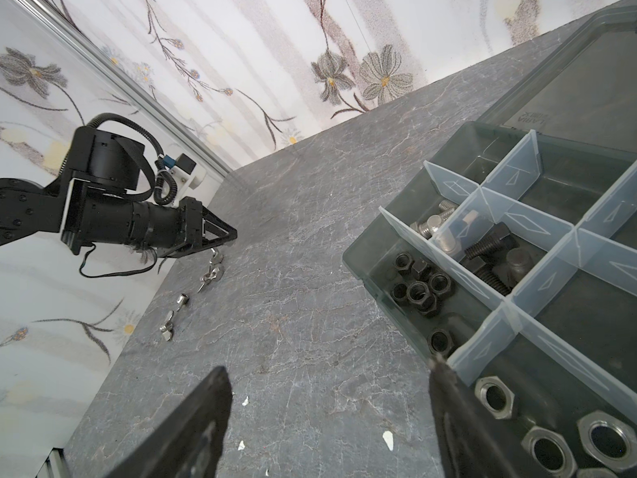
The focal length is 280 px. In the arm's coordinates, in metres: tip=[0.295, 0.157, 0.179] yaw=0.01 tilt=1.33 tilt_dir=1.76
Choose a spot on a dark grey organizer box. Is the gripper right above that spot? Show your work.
Dark grey organizer box: at (367, 261)
Where the gripper would land: (471, 452)
Gap right in the image ≈ -0.046 m
Gap up in the image ≈ 0.165 m
Image right, in the arm's axes = (cos(yaw), sin(yaw)) = (cos(0.01), sin(0.01)) = (1.000, 0.010)
Image up, in the arm's axes = (-sin(yaw), cos(yaw)) = (-0.010, 1.000)
Move = gap right × image right + gap up × image up = -0.046 × (1.000, 0.010) + 0.165 × (-0.010, 1.000) = (-0.048, 0.165) m
New position = tip + move = (0.295, 0.157) + (-0.048, 0.165) = (0.247, 0.322) m
Distance to move = √((-0.048)² + 0.165²) = 0.172 m
Lined up (within 0.02 m)? 0.172 ≥ 0.02, so no
